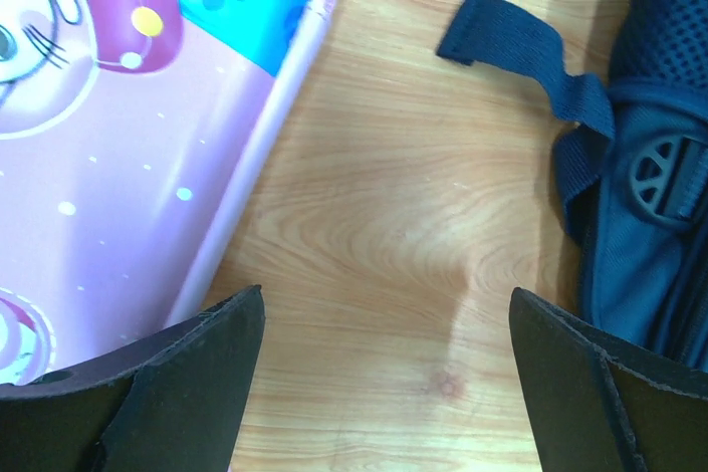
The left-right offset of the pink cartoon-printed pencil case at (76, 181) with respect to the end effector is 72 mm to the left.
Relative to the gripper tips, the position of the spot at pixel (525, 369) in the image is lower.
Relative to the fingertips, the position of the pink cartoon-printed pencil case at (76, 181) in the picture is higher.
